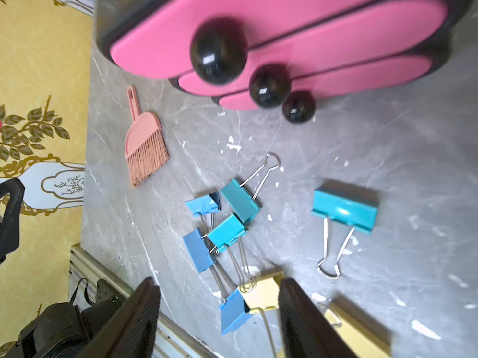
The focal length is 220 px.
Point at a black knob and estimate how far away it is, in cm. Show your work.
Position in the image: (220, 42)
Opposite edges: (190, 51), (247, 51)
Size in pixels = 247 - 190 = 57 px
Physical size: about 2.9 cm
Depth = focal length * physical size / size in pixels = 220 * 2.9 / 57 = 11.2 cm
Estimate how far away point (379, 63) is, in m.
0.15
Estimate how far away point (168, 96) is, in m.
0.39
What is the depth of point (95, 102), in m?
0.60
